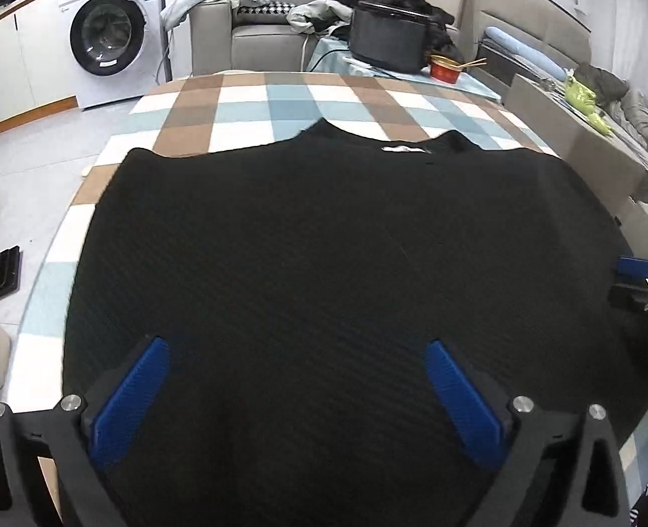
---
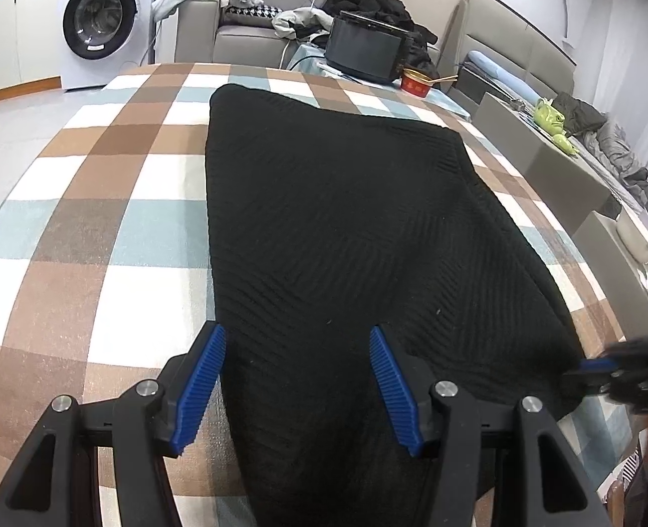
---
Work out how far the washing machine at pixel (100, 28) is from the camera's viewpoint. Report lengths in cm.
~102 centimeters
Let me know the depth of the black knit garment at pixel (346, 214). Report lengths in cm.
~23 centimeters
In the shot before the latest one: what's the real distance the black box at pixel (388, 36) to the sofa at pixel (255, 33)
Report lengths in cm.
~77 centimeters
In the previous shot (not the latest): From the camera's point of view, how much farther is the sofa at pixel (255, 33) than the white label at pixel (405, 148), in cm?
~86 centimeters
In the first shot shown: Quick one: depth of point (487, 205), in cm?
~26 centimeters
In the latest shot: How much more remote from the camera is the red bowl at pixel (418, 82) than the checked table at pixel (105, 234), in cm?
~77 centimeters
